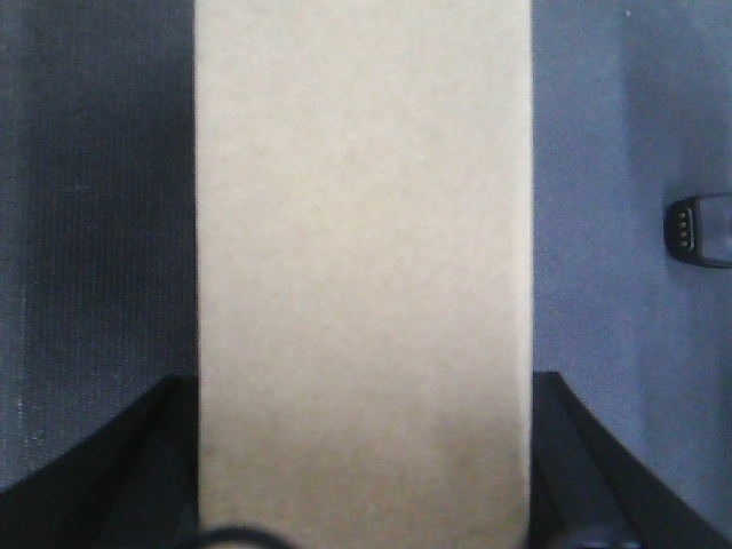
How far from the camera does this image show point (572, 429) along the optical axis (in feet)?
0.272

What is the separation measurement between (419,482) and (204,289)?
40 mm

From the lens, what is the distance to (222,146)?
0.081 meters

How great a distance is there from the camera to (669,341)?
1.254ft

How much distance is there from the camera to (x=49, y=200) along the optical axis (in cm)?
23.2

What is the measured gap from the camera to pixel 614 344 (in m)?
0.360

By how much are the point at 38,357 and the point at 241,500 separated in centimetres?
18.5

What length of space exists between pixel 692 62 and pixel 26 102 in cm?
43.3

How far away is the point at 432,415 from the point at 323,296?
0.022 metres

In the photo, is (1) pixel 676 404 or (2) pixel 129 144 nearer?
(2) pixel 129 144

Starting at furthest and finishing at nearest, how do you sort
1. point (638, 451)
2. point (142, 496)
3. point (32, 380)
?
1. point (638, 451)
2. point (32, 380)
3. point (142, 496)

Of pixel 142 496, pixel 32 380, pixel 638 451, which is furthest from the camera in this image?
pixel 638 451

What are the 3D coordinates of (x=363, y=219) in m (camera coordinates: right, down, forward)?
(0.001, -0.005, 0.080)

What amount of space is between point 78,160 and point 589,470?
23.0cm

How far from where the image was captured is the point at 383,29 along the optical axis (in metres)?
0.081

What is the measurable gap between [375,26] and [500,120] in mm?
22

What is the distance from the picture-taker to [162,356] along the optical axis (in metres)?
0.244

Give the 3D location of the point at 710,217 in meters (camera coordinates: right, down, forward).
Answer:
(0.238, -0.022, 0.376)

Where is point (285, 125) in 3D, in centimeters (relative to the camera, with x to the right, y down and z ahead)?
(-1.0, -1.8, 8.1)

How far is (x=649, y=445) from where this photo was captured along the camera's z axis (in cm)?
36.6

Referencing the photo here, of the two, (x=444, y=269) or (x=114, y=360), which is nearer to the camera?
(x=444, y=269)

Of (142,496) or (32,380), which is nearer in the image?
(142,496)

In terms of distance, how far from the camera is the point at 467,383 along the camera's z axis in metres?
0.077
